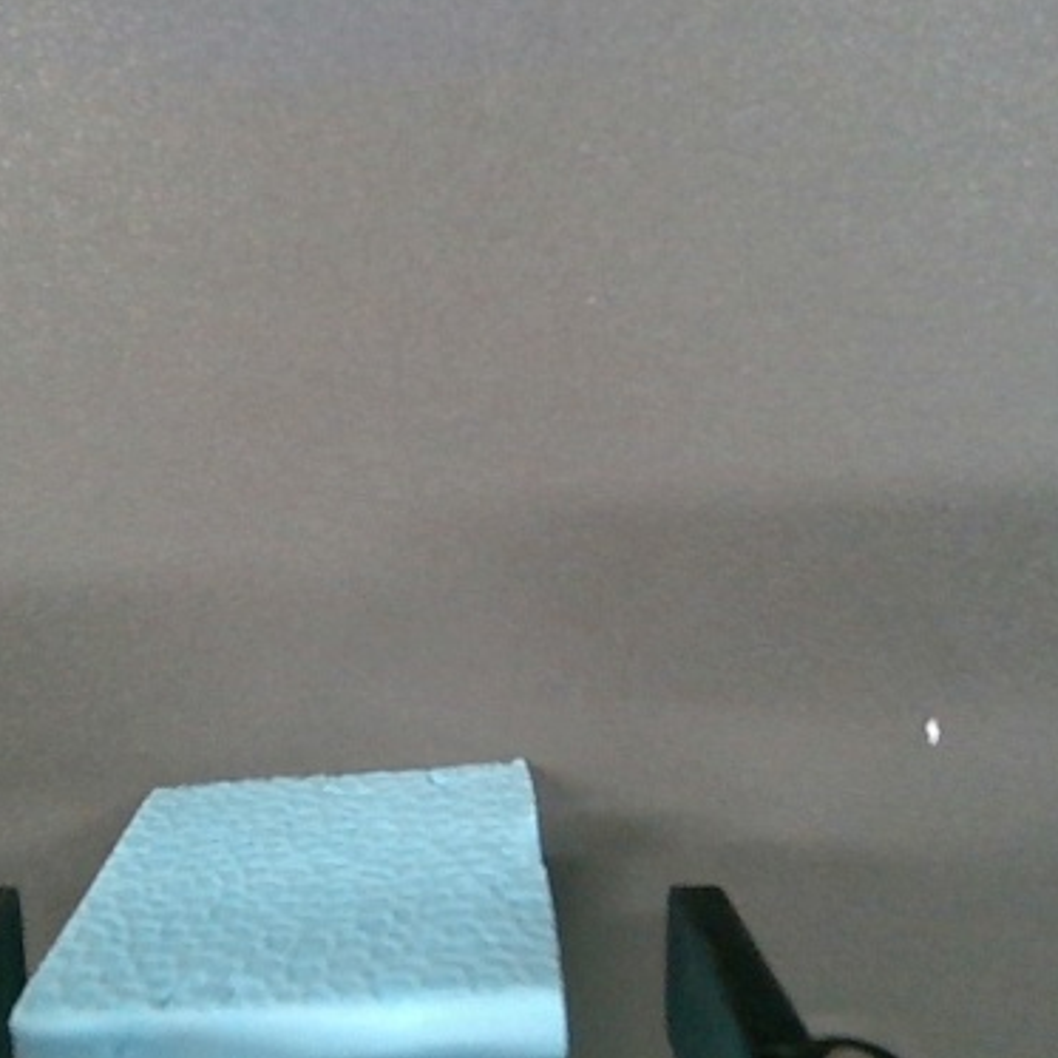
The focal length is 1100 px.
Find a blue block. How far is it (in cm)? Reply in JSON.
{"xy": [296, 1002], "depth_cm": 10.8}
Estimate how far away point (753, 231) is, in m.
0.150
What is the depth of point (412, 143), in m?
0.149
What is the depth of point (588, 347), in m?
0.153
